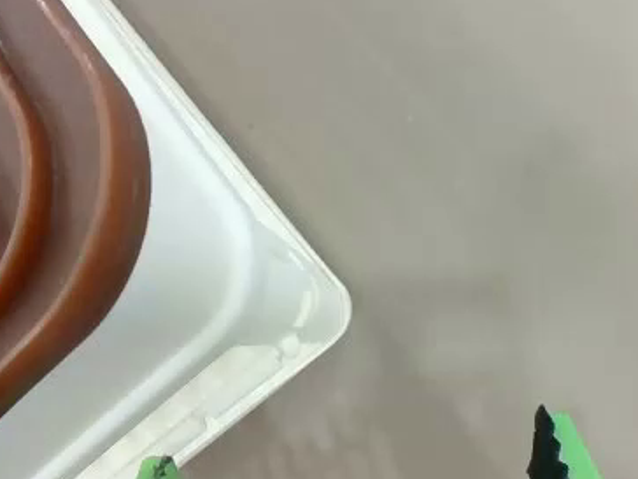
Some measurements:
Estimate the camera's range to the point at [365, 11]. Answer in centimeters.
26.6 cm.
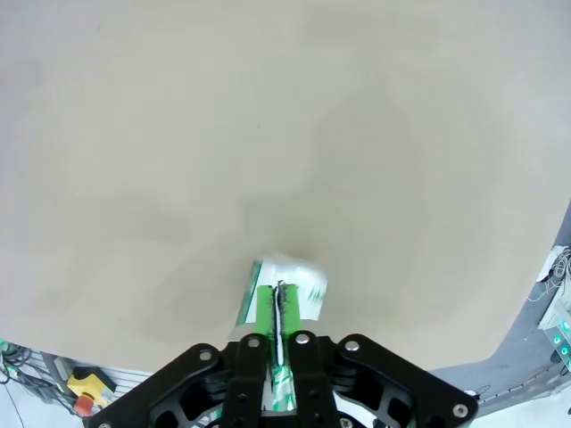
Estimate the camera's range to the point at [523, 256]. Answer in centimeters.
23.9 cm.
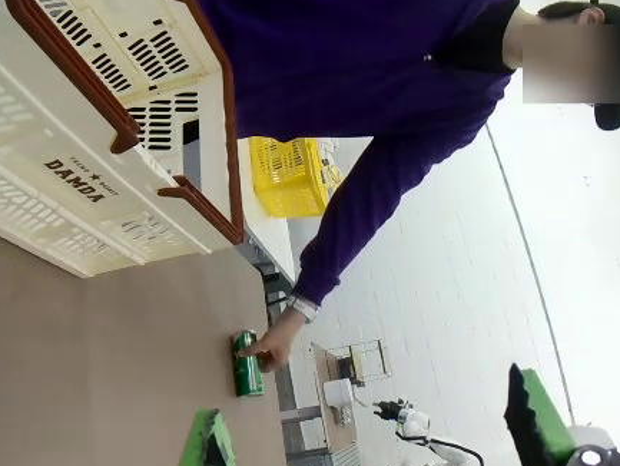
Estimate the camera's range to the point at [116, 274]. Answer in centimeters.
65.6 cm.
